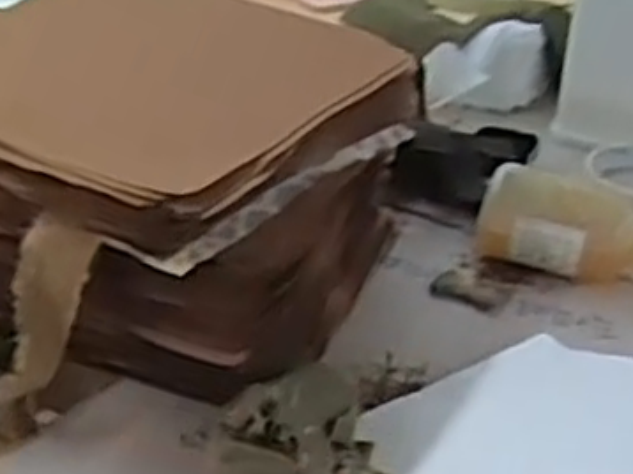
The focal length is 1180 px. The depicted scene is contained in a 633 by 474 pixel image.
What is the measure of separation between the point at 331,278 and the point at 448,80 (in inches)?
13.88

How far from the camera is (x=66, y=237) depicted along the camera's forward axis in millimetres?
606

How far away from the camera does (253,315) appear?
628 mm

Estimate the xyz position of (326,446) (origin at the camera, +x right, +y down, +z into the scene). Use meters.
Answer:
(0.005, 0.105, 0.595)

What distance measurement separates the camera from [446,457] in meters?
0.65

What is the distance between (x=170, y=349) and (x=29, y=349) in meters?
0.08

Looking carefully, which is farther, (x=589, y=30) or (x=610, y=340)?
(x=589, y=30)

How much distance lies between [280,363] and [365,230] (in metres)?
0.23

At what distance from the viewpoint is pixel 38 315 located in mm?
614

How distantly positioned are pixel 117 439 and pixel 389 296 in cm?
24.2

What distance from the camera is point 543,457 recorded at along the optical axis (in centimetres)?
65.3

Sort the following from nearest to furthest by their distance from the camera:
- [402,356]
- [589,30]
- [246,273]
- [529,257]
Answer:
[246,273] < [402,356] < [529,257] < [589,30]

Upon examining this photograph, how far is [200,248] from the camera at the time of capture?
0.59m

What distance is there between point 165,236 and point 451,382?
0.740 feet

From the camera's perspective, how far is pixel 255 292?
0.62 m

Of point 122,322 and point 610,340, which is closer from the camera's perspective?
point 122,322

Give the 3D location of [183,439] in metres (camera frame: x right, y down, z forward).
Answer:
(-0.075, 0.114, 0.663)

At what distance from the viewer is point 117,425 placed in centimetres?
65.6

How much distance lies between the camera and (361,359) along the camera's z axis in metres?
0.73

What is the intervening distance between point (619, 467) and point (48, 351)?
31.2 centimetres

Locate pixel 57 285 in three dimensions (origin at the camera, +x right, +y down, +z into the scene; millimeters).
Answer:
(-136, 26, 617)

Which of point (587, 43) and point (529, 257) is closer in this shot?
point (529, 257)

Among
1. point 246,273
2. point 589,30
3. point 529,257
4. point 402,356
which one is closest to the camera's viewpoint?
point 246,273
